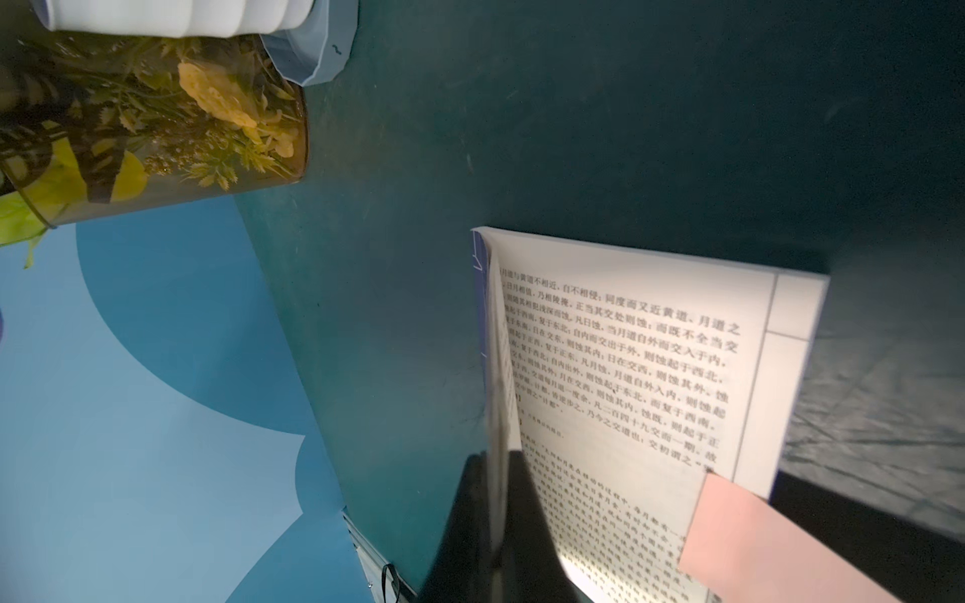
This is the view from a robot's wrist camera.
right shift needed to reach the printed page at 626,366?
yes
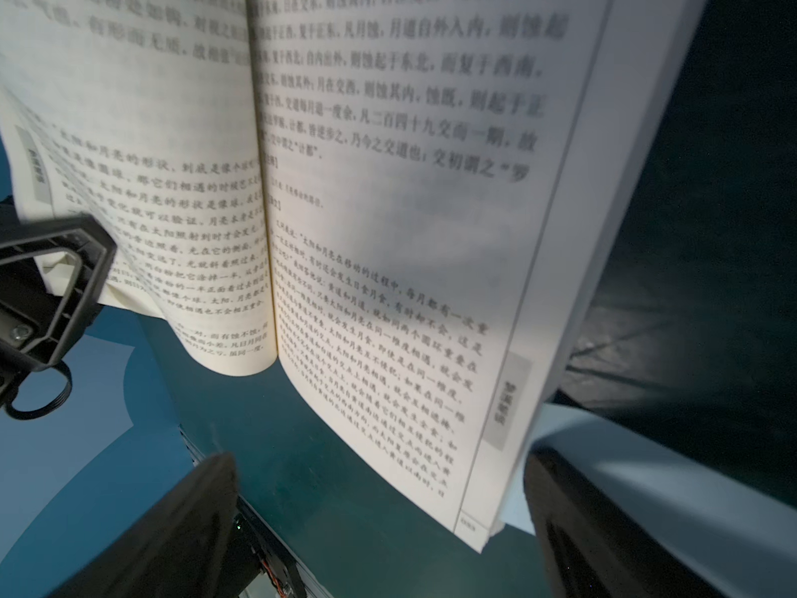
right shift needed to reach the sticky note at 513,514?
yes
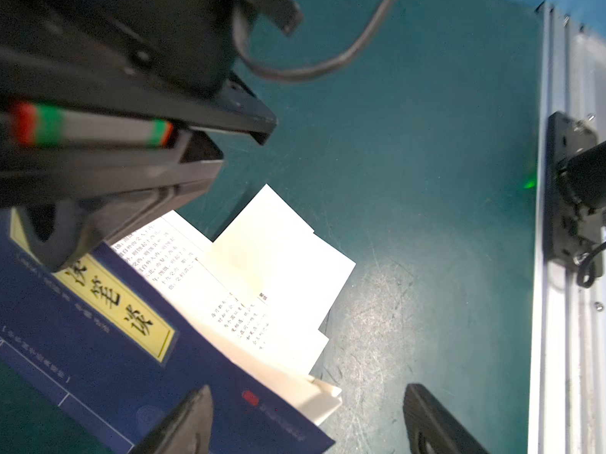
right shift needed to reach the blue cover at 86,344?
no
